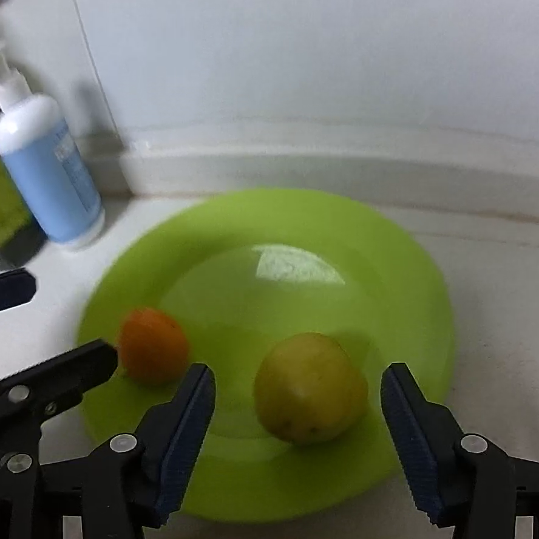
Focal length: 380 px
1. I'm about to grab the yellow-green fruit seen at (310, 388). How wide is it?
roughly 1.8 inches
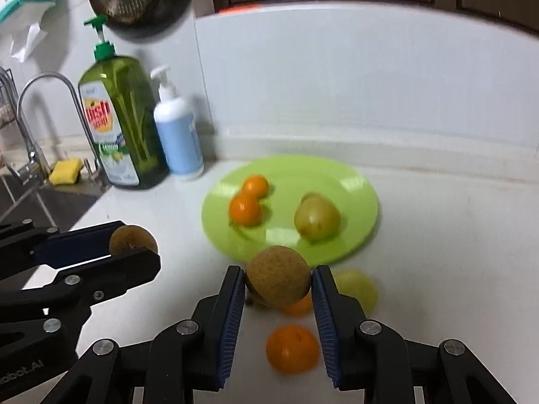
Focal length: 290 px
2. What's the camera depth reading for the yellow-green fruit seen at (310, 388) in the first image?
roughly 5.6 inches
